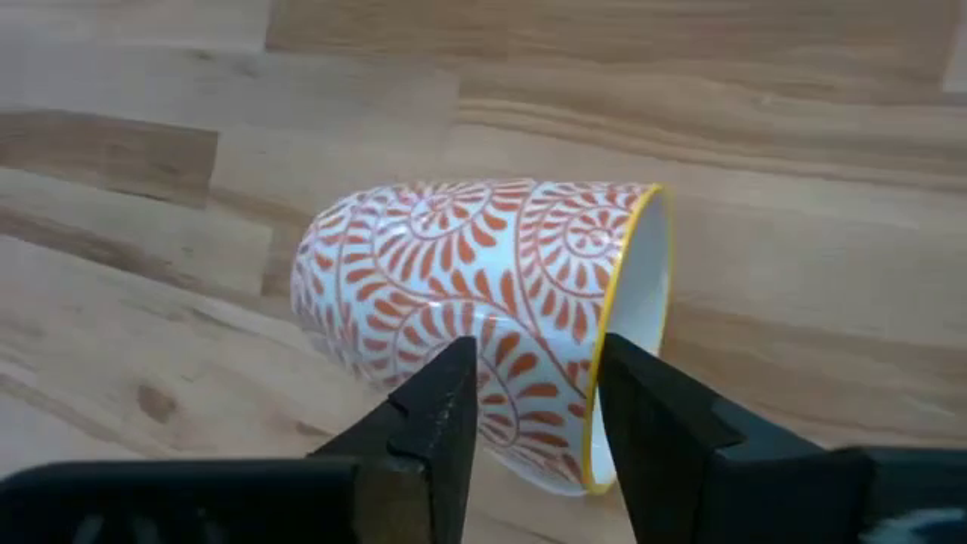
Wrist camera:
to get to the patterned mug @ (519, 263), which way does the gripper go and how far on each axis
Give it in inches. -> 0.2 to the left; 0.7 up; 0.4 forward
